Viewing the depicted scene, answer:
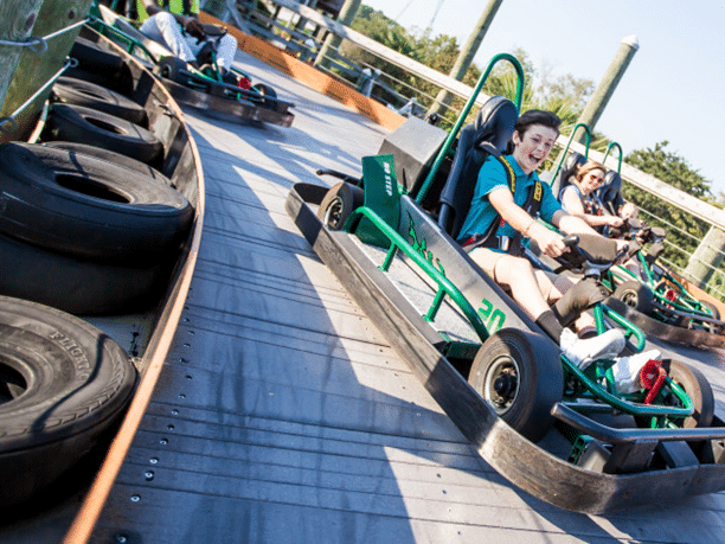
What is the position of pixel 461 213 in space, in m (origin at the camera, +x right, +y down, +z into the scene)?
(0.42, -0.24, 2.56)

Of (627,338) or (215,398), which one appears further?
(627,338)

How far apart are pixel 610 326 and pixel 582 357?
44 cm

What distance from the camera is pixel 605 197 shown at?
5.06 meters

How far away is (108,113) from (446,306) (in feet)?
6.37

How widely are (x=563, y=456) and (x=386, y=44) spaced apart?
13170 mm

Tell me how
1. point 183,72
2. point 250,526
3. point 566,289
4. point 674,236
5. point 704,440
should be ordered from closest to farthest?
point 250,526, point 704,440, point 566,289, point 183,72, point 674,236

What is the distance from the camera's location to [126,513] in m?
1.17

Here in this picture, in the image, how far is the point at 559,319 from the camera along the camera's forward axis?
2.16 m

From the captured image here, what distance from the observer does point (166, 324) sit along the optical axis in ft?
4.93

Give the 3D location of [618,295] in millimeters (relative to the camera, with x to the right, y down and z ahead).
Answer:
(1880, 174, 4453)

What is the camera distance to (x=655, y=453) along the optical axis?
1.90 m

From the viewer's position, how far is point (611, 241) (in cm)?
220

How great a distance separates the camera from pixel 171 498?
1243mm

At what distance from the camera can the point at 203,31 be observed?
5308mm

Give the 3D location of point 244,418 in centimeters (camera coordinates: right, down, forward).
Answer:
(-30, 38, 157)

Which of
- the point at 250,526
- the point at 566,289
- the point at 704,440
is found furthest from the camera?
the point at 566,289

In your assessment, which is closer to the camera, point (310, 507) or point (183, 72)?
point (310, 507)

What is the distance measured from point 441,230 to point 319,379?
0.82 metres

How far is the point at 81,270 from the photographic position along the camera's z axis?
1.77m

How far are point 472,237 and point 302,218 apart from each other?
908mm

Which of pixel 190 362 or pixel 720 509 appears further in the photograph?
pixel 720 509

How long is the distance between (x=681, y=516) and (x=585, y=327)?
0.68 metres
